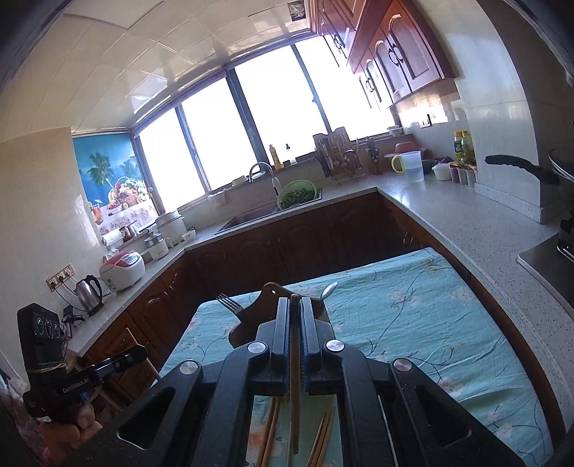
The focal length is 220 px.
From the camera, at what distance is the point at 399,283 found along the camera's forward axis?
0.487 m

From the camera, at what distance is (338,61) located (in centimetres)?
128.1

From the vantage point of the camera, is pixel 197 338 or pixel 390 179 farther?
pixel 390 179

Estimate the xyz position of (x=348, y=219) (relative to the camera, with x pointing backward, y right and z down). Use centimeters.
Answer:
(-132.1, 34.8, -16.4)

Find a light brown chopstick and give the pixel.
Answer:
[295, 388]

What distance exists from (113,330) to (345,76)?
2475 millimetres

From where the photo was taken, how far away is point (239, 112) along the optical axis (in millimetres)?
1766

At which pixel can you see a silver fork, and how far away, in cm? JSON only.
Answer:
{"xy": [230, 304], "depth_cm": 35.5}

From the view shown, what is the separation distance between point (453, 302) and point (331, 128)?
5.964ft

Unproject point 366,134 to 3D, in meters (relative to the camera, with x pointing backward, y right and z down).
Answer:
(-1.712, 0.665, -0.988)

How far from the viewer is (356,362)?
2.62 inches

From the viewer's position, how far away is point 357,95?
62.23 inches

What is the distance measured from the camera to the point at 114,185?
1601mm

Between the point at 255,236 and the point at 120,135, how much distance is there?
206.4cm

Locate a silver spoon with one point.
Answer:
(328,289)

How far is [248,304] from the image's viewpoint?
64.3cm

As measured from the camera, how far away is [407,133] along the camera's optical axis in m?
1.576

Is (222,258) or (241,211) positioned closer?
(222,258)

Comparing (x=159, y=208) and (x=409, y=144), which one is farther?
(x=159, y=208)

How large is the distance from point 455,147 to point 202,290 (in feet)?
6.476
